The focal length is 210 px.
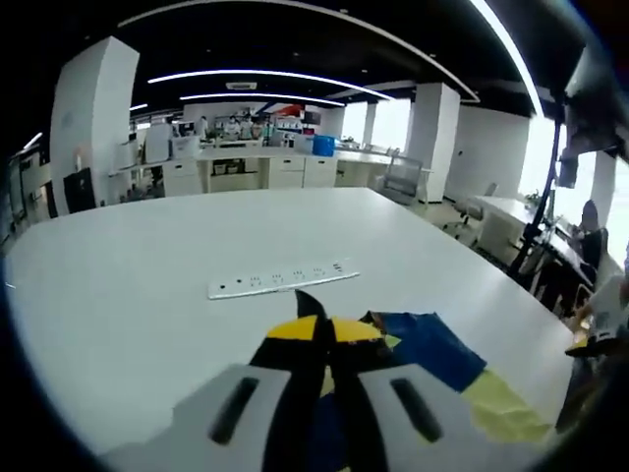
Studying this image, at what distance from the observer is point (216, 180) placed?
140.09 inches

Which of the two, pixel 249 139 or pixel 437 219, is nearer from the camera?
pixel 437 219

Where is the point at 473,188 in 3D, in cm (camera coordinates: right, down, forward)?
(336.4, -101.9, 369.8)

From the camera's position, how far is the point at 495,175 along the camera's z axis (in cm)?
313.5

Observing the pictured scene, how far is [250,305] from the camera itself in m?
0.316

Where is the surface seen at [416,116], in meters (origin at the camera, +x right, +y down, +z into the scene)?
(2.020, -2.522, 3.656)

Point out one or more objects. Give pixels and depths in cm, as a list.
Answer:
- white power strip (283, 280): 38.2 cm

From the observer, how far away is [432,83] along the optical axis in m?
3.007

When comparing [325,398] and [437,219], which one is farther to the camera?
[437,219]

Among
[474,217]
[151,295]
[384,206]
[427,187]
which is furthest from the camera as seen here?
[427,187]

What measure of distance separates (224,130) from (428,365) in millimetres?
5382

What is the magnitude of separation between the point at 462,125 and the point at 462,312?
17.036 feet

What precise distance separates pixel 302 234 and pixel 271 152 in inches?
80.14

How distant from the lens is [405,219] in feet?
2.446

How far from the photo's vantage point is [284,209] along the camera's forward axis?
69.4cm

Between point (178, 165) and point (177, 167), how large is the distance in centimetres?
2.1

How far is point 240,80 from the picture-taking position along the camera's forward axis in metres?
3.968

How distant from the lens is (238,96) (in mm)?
4767
